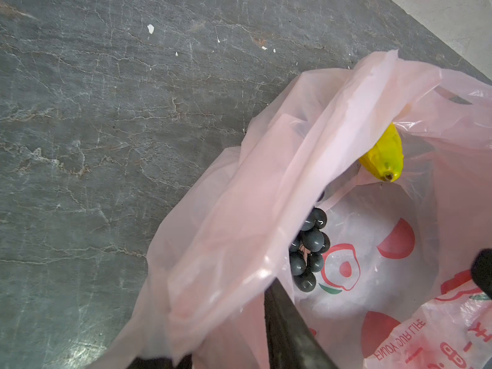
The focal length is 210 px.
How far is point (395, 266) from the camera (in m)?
0.240
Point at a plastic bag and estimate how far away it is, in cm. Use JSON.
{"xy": [408, 231], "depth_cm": 25.5}
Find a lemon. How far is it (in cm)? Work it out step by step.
Position in the image: (381, 160)
Edge pixels: (373, 174), (401, 142)
Span in the image = √((401 - 373)² + (174 - 142)²) = 43 px
Actual span ≈ 3.9 cm
Distance = focal length × actual span / span in the image = 210 × 3.9 / 43 = 19.0 cm
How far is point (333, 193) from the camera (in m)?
0.235
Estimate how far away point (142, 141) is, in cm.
18.1
